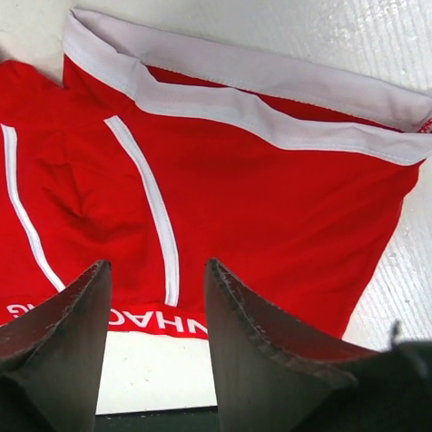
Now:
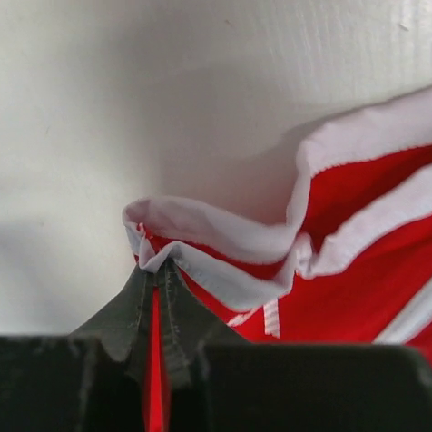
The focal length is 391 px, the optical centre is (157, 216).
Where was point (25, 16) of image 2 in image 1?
out of view
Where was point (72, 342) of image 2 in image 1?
on the gripper
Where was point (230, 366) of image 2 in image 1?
on the gripper
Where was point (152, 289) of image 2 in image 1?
on the gripper
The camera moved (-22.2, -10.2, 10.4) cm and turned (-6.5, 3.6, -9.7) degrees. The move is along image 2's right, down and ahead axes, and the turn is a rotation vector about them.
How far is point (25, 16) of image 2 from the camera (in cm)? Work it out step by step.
Match in image 1: out of view, so can't triangulate
Estimated depth ~ 14.7 cm
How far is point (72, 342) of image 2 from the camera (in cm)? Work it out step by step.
Match in image 1: it moves with the camera, so can't triangulate
Estimated depth ~ 3.3 cm
